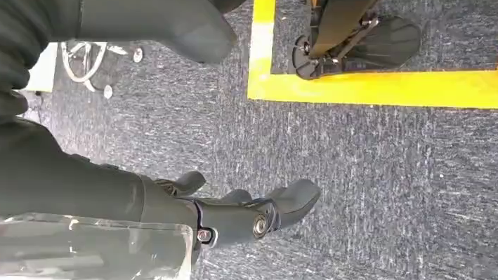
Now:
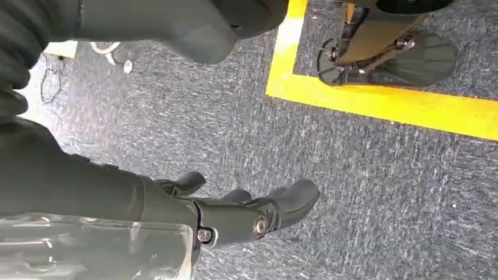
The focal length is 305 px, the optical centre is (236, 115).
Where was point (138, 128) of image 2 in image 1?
[125, 152]
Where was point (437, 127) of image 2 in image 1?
[414, 103]
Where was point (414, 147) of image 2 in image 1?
[395, 125]
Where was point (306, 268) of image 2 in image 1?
[311, 263]
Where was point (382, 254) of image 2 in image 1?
[382, 235]
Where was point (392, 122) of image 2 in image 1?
[371, 105]
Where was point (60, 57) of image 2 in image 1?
[37, 92]
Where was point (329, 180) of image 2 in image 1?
[321, 171]
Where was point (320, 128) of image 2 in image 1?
[304, 122]
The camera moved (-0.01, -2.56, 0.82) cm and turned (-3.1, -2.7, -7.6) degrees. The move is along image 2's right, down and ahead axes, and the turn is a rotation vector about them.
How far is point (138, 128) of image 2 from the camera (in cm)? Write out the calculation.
In image 1: (125, 152)
Lens distortion: small
Without the rotation = (125, 152) rotated by (3.1, 2.7, 7.6) degrees = (139, 121)
Shift in y = 121 - 128 = -7 px, too small to triangulate
Depth ≈ 106.7 cm
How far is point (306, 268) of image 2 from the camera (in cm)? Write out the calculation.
In image 1: (311, 263)
Lens distortion: small
Without the rotation = (311, 263) rotated by (3.1, 2.7, 7.6) degrees = (305, 254)
Shift in y = 254 - 268 = -14 px
Pixels from centre = 254 - 115 = 139 px
Depth = (focal length * move down - pixels from centre * move ahead) / shift = (305 * (-2.56) - 139 * 0.82) / (-14) = (-780.8 - 113.98) / (-14) = -894.78 / (-14) = 63.9 cm
